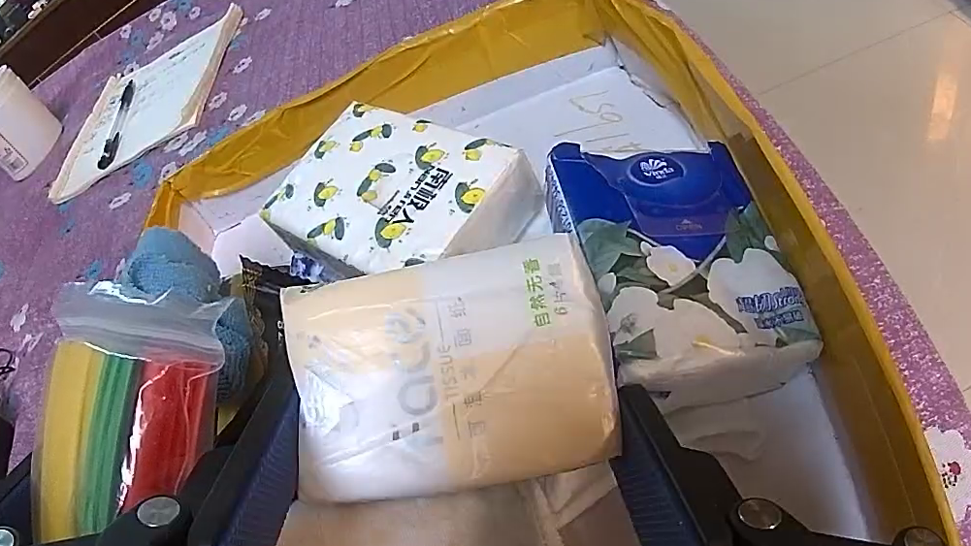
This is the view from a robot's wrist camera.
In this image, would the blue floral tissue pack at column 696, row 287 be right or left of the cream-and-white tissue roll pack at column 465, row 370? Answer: right
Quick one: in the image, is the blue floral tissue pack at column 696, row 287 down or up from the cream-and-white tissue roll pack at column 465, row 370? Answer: up
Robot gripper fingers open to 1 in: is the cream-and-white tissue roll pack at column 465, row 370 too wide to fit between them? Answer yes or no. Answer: yes
